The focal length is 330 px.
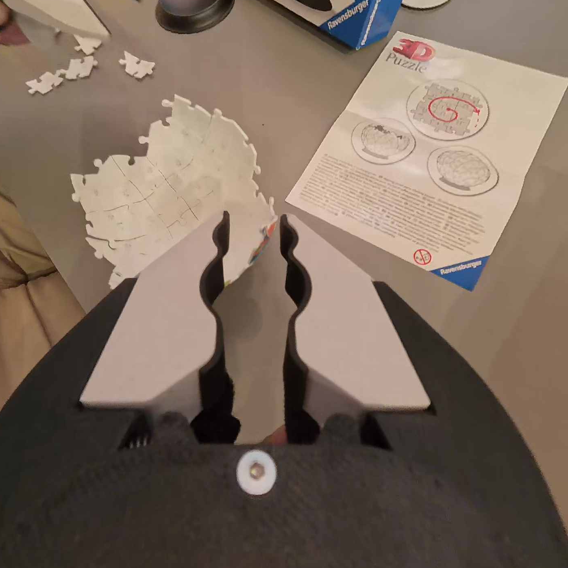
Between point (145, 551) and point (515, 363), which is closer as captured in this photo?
point (145, 551)

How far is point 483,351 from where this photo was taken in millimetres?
230

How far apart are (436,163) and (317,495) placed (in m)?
0.269

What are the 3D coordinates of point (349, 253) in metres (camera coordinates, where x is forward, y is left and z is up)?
(0.251, -0.047, 0.026)

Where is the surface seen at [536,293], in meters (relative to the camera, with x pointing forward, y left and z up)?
(0.237, -0.166, -0.003)

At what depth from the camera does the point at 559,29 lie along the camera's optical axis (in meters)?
0.288

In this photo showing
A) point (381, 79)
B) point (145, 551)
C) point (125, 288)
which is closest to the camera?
point (145, 551)

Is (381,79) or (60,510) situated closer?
(60,510)

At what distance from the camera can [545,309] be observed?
0.234 m

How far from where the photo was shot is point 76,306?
0.287 meters

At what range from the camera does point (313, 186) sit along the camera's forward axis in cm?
26.6

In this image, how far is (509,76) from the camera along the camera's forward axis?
279mm

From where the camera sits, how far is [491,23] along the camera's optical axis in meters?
0.294

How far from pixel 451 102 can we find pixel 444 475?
0.310 metres

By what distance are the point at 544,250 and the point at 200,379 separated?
266mm

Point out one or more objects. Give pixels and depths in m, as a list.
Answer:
- black round stand (194, 1): 0.311 m
- leaflet (427, 161): 0.260 m

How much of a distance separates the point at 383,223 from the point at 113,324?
22.0cm

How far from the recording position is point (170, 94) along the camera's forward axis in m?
0.299
